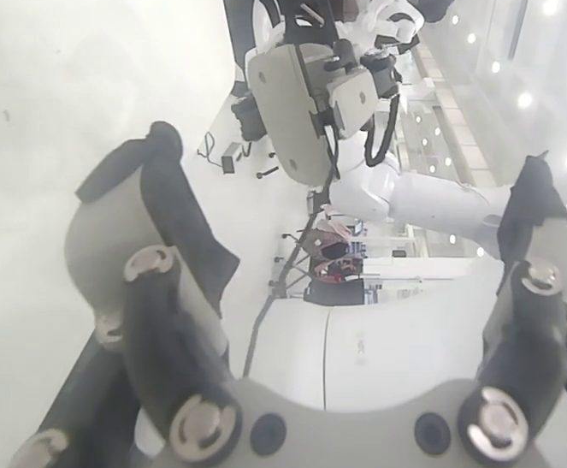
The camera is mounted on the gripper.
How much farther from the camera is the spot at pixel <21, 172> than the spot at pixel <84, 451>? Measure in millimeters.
244
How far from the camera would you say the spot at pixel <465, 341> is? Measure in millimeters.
412
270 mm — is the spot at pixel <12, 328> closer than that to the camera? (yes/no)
no
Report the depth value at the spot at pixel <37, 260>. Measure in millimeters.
356
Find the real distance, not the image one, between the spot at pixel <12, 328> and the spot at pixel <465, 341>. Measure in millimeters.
400
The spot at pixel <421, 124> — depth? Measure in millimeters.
6091
